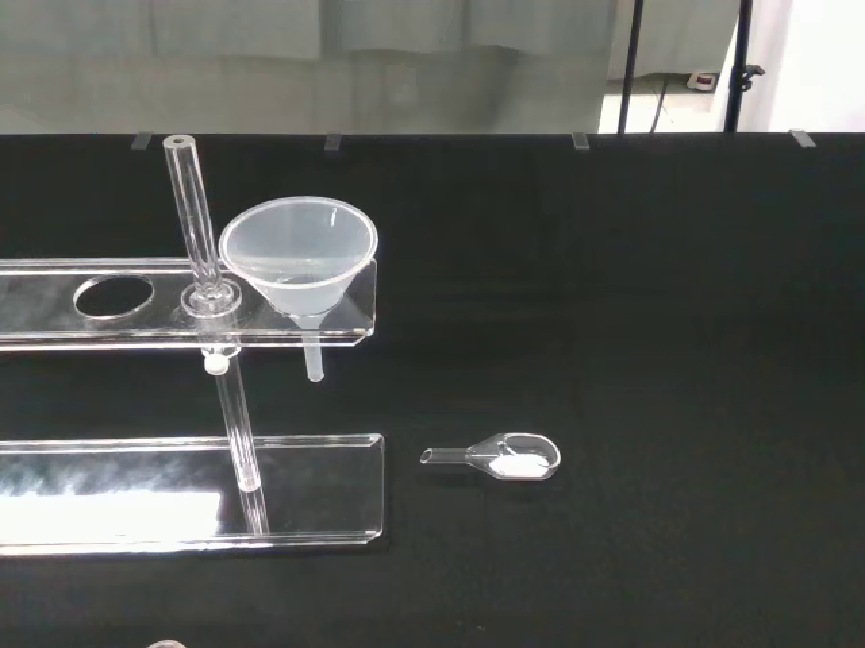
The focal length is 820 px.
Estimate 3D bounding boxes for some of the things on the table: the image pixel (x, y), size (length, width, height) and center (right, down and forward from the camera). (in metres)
clear glass scoop: [516, 455], [0.103, 0.027, 0.018], [0.045, 0.101, 0.630] m

